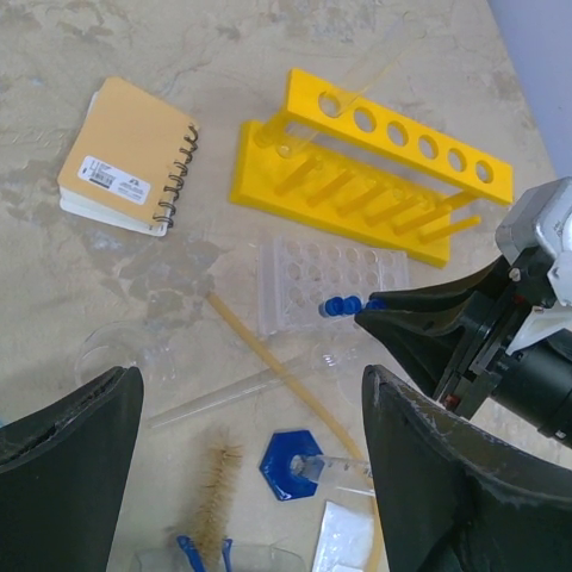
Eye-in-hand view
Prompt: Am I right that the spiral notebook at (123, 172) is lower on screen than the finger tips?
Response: No.

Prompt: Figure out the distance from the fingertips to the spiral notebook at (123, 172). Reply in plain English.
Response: Straight-line range from the fingertips to the spiral notebook at (123, 172): 0.282 m.

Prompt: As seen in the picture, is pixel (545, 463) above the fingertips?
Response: No.

